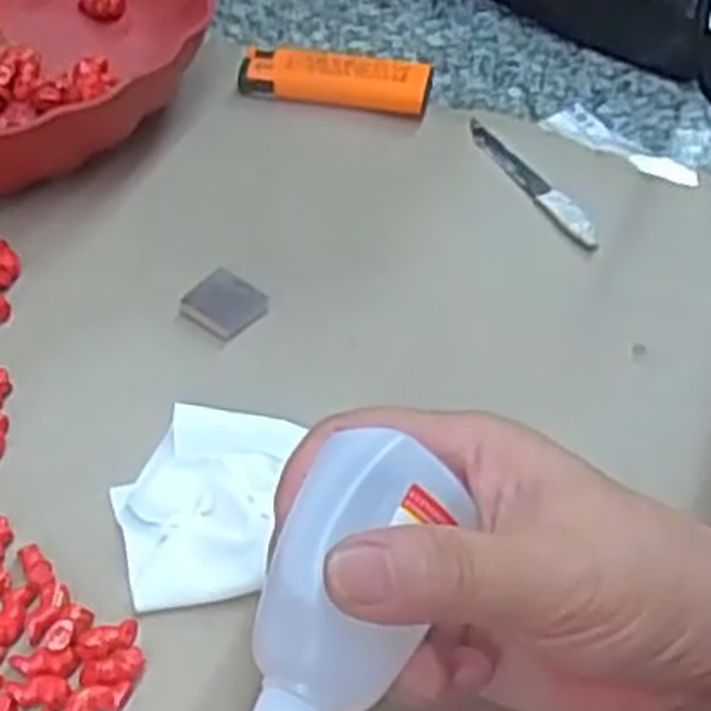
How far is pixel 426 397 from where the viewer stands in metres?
0.381

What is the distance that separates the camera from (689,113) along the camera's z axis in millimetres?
495

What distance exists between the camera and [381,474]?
0.808 feet

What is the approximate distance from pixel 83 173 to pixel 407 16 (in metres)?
0.193

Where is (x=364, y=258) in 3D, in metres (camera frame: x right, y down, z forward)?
(0.002, -0.035, 0.419)

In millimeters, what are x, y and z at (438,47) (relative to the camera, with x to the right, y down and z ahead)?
(35, -138, 520)

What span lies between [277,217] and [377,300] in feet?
0.193

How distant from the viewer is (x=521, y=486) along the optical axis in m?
0.262

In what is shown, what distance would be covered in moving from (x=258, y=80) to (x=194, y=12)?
0.041 m

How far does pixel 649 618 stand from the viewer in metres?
0.243

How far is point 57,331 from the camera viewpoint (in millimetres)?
373

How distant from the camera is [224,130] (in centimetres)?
46.0

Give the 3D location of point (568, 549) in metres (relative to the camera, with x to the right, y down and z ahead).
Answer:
(0.046, 0.044, 0.244)

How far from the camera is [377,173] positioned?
45.3 centimetres

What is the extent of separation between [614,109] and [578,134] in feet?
0.098

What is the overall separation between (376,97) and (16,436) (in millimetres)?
221

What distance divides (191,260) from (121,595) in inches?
5.78

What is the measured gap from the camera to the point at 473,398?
38.1cm
